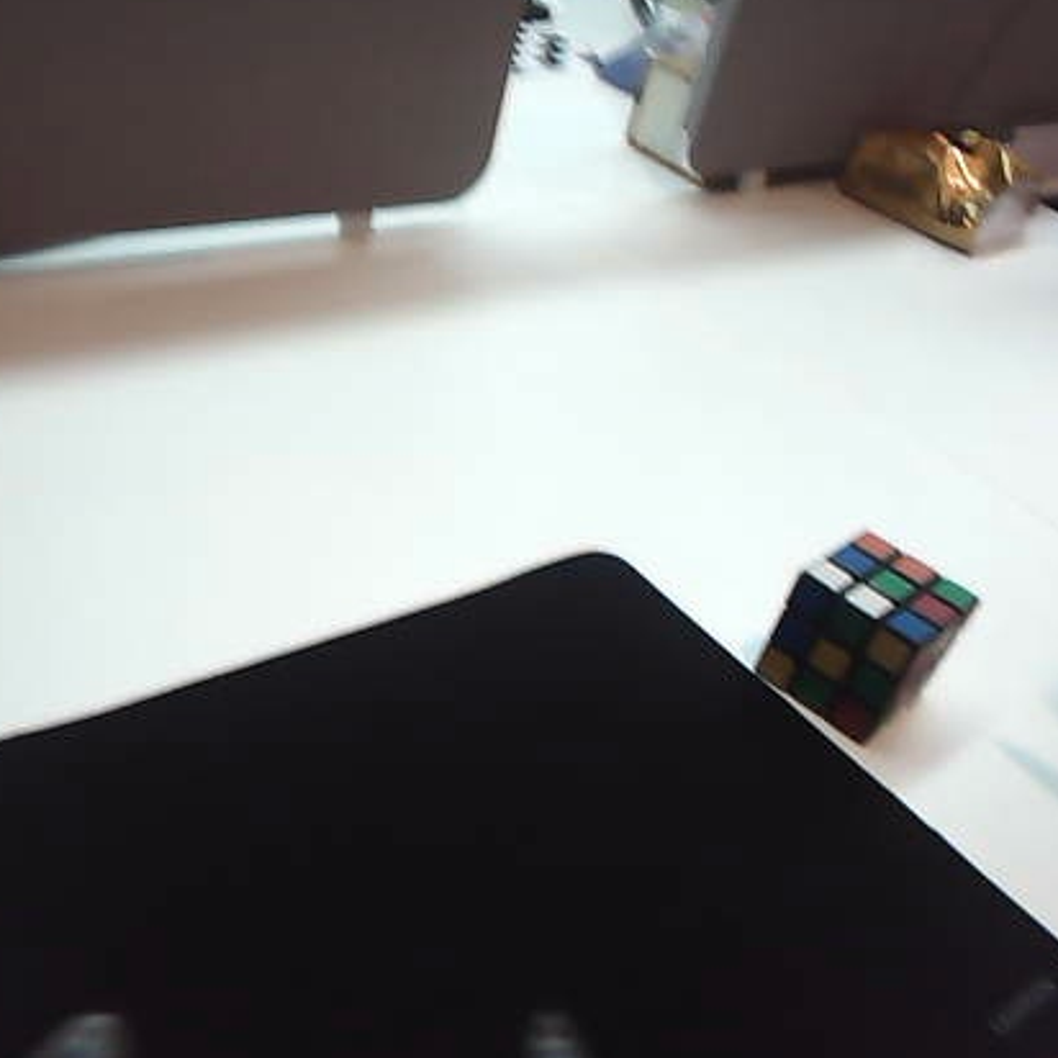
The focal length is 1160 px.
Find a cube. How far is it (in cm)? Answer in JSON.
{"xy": [871, 617], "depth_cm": 47.1}
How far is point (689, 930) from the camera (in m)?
0.407
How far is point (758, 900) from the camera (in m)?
0.422
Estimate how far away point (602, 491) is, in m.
0.615
